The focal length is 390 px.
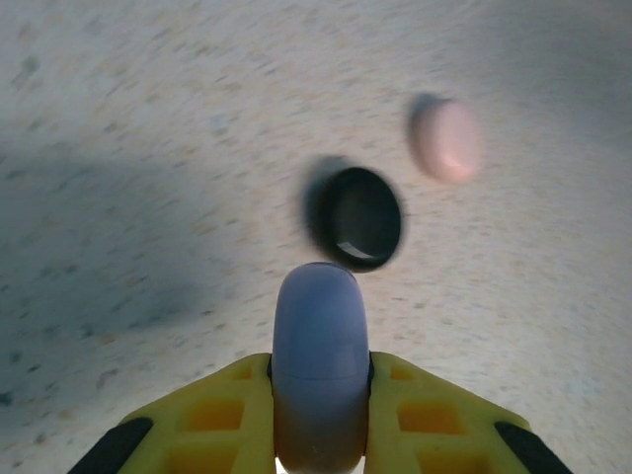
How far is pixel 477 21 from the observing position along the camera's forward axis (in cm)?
28.3

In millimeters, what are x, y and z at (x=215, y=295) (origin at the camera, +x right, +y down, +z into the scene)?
(-39, 23, 149)

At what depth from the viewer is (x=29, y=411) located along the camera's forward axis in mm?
114

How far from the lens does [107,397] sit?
12.5cm

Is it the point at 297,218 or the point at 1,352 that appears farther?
the point at 297,218

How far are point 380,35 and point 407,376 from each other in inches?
8.12

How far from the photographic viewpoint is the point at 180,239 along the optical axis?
0.145 metres

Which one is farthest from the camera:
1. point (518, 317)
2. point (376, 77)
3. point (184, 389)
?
point (518, 317)

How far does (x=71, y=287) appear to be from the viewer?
124 mm

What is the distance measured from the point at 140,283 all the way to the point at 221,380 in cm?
7.6

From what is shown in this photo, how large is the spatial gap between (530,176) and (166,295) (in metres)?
0.276

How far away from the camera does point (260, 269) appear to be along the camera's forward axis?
161 mm

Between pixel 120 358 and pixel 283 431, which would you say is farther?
pixel 120 358

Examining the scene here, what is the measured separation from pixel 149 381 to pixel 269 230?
2.88 inches

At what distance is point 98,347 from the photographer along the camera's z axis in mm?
126

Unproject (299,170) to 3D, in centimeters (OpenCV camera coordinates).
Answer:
(-0.8, -3.1, 17.8)

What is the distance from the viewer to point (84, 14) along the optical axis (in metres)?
0.137

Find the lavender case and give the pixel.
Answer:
(319, 327)
